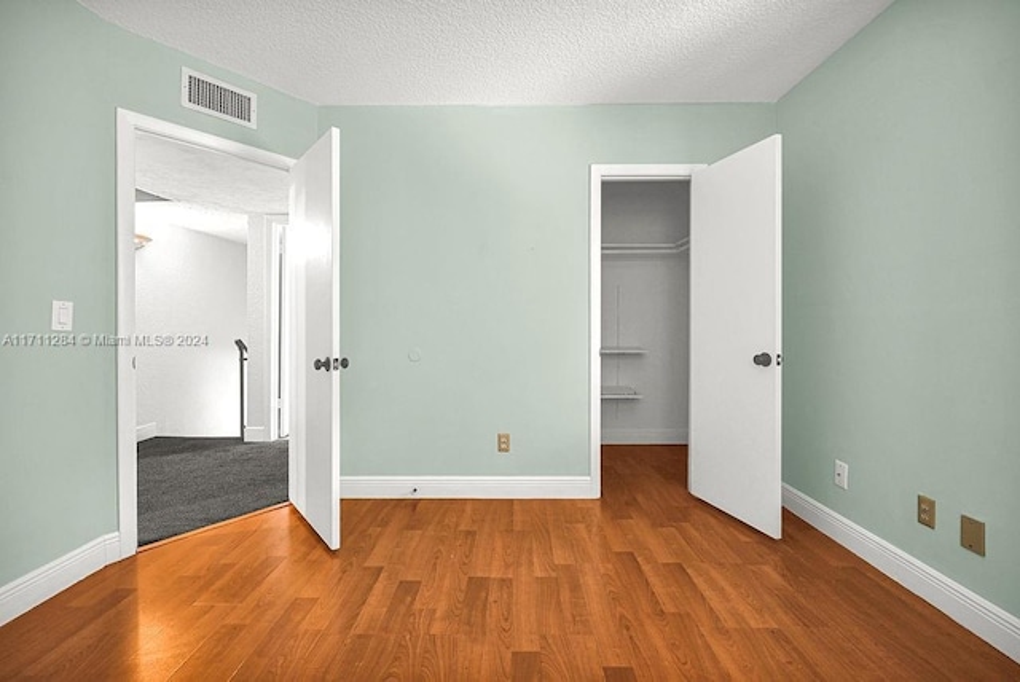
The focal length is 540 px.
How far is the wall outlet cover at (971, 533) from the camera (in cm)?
189.2
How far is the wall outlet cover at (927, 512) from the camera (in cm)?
210.4
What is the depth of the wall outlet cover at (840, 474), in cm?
262.1
